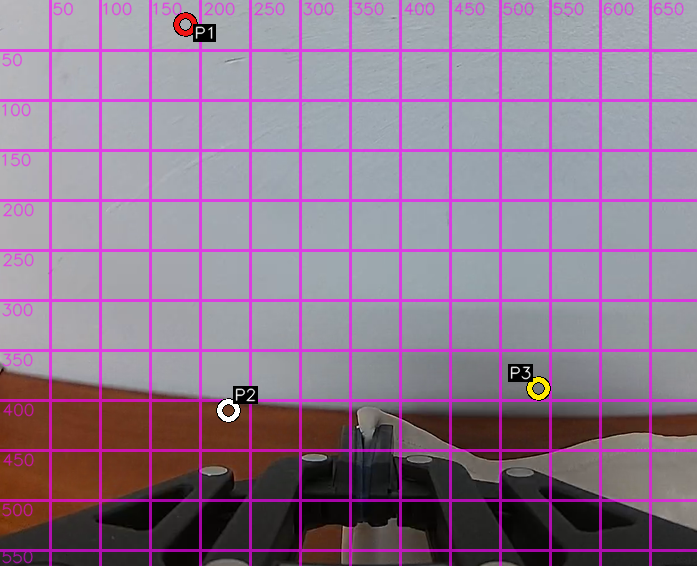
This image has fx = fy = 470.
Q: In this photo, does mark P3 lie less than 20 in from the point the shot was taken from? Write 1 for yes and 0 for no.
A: 1
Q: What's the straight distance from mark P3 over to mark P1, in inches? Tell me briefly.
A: Somewhere around 8.1 in.
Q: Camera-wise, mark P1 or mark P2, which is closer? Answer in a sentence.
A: I'd say mark P1.
